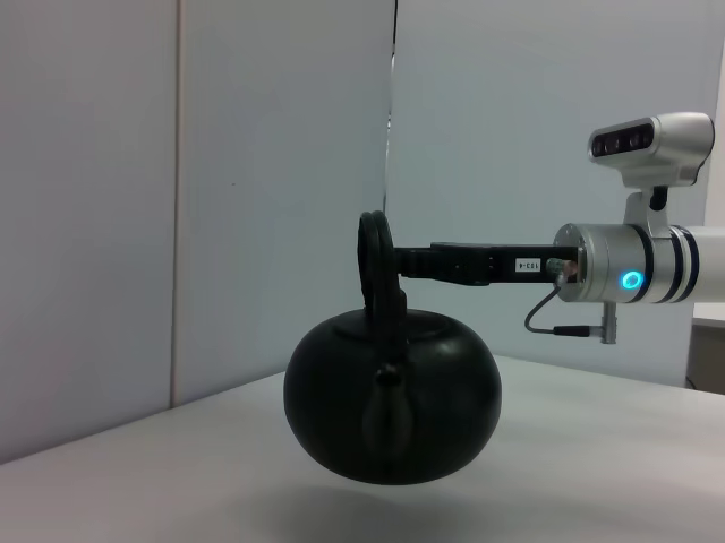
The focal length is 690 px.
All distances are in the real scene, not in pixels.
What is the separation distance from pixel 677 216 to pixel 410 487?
511 mm

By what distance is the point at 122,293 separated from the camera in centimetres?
58.3

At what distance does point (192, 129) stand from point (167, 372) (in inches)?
8.83

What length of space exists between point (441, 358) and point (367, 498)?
0.151 meters

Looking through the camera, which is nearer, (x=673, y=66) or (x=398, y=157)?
(x=673, y=66)

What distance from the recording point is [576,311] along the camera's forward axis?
2.889ft

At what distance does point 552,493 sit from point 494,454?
0.078 metres

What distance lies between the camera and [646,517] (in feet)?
1.512

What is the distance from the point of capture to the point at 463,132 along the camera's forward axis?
917 millimetres

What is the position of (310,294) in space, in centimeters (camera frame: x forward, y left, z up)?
(83.7, 5.3, -2.5)

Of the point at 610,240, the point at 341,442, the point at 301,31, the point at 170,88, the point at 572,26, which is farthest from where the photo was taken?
the point at 572,26

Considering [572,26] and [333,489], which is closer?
[333,489]

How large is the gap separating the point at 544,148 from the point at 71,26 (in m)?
0.573

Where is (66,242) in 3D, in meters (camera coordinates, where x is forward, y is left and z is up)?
(0.529, 0.219, 0.024)

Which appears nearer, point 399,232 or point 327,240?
point 327,240

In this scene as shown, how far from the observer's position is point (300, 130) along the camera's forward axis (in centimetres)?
77.7

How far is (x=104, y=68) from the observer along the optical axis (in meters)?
0.541

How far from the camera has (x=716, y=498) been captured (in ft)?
1.630

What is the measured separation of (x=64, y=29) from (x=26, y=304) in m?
0.202

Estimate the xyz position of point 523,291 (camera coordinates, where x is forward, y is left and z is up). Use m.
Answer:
(0.909, -0.222, -0.023)

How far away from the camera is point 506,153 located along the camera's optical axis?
0.893 meters

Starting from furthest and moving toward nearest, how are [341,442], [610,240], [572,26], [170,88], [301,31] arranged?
[572,26]
[301,31]
[170,88]
[610,240]
[341,442]

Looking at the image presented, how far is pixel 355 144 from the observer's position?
0.887m
